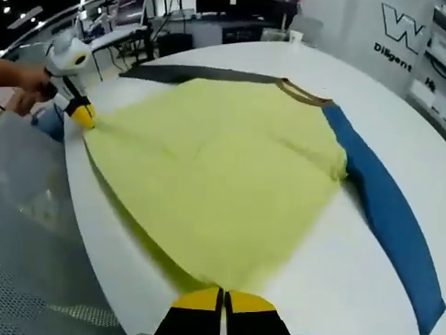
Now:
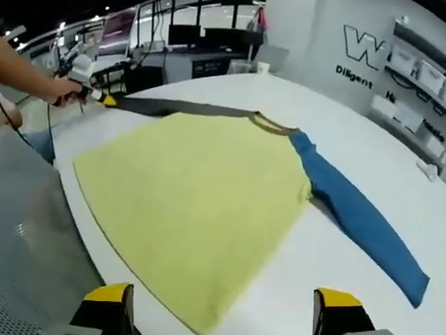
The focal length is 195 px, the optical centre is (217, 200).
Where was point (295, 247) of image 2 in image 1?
[311, 242]
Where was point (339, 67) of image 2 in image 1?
[377, 45]
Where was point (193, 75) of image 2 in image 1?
[223, 41]
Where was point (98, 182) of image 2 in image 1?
[103, 153]
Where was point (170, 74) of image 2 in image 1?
[200, 41]
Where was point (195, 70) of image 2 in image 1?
[225, 36]
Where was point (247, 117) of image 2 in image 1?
[274, 84]
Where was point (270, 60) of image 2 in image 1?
[303, 30]
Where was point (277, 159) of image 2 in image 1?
[304, 132]
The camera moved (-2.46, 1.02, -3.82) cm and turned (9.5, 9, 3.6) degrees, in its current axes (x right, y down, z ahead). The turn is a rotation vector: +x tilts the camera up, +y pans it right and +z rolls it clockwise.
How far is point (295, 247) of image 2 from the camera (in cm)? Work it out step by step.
Match in image 1: (311, 242)
Lens distortion: too large to triangulate
Depth by eye ≈ 22.3 cm
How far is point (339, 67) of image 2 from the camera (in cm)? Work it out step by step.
Match in image 1: (377, 45)
Lens distortion: too large to triangulate
Depth by eye ≈ 167.1 cm
